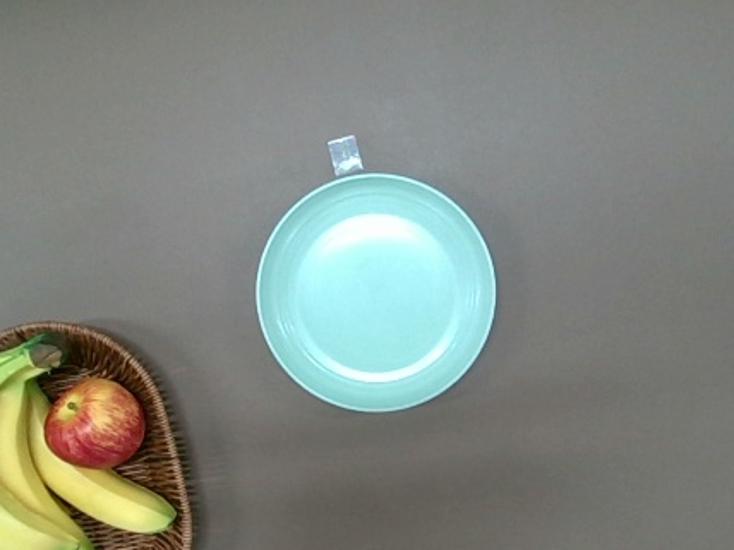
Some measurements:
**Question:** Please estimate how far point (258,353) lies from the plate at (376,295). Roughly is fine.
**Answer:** approximately 12 centimetres

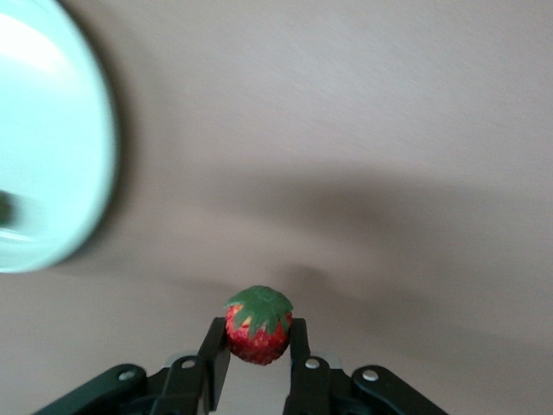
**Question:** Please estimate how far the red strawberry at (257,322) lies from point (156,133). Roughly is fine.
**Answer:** approximately 14 centimetres

